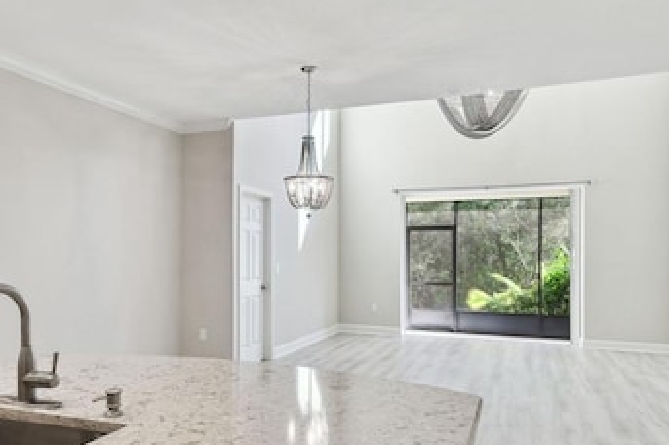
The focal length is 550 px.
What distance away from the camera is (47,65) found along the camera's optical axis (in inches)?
156

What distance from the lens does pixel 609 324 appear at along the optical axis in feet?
26.6

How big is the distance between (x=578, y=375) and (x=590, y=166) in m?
3.40

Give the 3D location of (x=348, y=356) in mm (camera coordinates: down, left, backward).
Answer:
(1756, -149, -7115)

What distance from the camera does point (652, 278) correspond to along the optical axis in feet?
26.1

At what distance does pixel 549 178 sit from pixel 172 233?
5.66 meters

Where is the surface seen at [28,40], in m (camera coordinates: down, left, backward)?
(-1.19, 2.02, -3.48)

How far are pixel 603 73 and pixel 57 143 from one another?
14.1 feet

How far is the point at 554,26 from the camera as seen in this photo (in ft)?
11.8

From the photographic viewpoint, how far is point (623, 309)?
26.4ft

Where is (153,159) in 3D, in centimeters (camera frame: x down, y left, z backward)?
(-63, 186, -546)

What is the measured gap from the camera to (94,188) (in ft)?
15.1

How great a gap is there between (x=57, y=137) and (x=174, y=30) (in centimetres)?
153

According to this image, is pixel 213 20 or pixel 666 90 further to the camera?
pixel 666 90

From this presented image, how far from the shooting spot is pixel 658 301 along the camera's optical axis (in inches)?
311

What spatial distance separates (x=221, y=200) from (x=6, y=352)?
267cm

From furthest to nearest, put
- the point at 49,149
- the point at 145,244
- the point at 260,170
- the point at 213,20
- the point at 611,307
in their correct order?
the point at 611,307, the point at 260,170, the point at 145,244, the point at 49,149, the point at 213,20

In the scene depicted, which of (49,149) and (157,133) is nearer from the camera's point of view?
(49,149)

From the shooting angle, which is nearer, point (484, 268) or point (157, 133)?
point (157, 133)

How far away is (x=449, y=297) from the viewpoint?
956cm

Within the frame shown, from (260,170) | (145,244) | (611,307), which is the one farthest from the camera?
(611,307)

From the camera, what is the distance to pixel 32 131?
13.0 feet

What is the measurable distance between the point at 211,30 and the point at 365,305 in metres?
6.51
